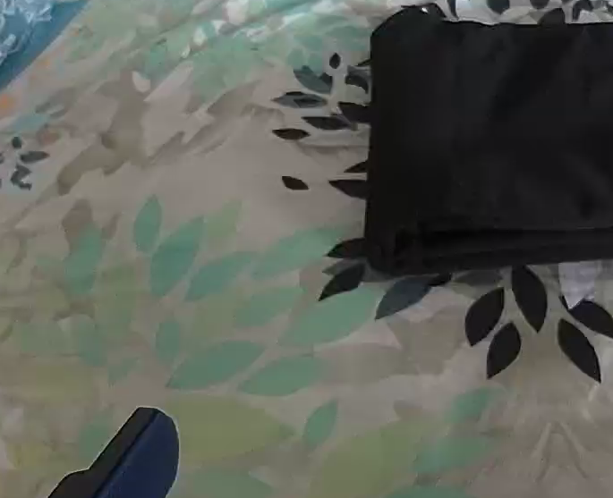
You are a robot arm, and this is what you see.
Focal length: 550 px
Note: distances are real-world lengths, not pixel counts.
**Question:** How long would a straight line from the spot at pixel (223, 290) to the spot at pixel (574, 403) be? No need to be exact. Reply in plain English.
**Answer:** From the spot at pixel (223, 290) to the spot at pixel (574, 403) it is 0.21 metres.

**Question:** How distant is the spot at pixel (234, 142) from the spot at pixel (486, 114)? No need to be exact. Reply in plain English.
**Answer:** As the crow flies, the spot at pixel (486, 114) to the spot at pixel (234, 142) is 0.20 metres.

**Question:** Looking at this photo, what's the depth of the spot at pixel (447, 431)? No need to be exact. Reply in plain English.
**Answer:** In camera coordinates, the spot at pixel (447, 431) has a depth of 0.26 metres.

